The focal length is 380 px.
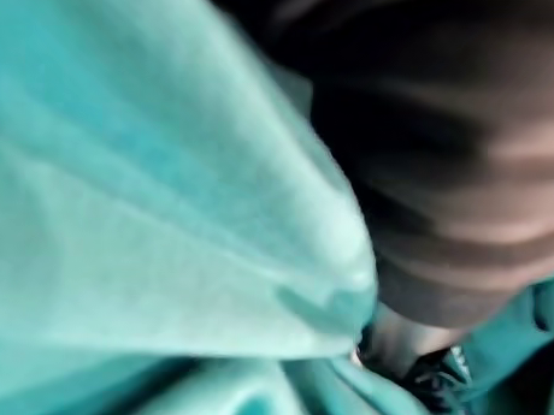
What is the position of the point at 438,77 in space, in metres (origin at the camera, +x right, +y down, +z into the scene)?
(0.024, -0.019, 0.061)

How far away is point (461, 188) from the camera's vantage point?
73 mm

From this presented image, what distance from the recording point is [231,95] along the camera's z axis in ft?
0.206

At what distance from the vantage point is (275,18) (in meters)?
0.067

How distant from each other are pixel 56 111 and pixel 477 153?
0.220 ft

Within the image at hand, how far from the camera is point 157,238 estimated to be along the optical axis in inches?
2.27

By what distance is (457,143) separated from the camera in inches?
2.76

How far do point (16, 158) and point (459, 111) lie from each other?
64mm

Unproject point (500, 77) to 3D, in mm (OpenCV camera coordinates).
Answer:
(32, -18, 58)

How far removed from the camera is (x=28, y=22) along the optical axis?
1.84 inches

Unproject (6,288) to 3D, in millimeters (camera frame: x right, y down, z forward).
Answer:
(-34, 10, 46)

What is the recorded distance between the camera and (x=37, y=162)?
0.166ft

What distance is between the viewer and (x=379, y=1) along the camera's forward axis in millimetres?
57

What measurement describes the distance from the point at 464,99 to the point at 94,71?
0.053 meters

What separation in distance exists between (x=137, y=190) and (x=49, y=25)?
0.071ft

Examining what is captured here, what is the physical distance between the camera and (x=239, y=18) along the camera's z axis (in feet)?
0.225

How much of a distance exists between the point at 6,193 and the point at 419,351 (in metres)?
0.107

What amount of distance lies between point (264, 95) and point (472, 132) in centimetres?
3.5
